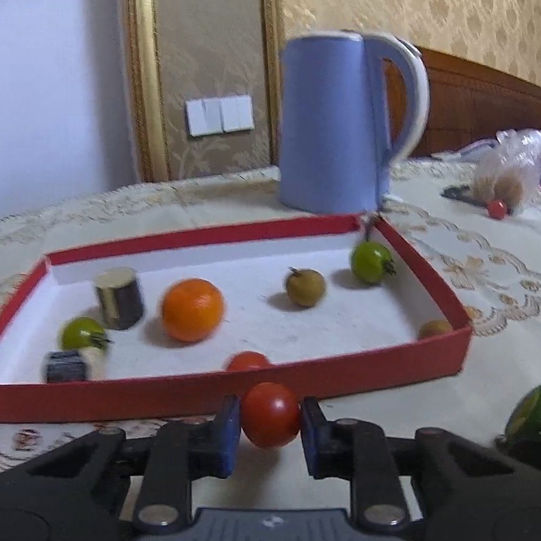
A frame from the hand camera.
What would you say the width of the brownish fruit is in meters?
Around 0.029 meters
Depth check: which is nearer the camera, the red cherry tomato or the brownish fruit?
The red cherry tomato
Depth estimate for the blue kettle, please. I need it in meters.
Around 0.407 meters
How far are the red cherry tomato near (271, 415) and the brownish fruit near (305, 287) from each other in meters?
Around 0.149 meters
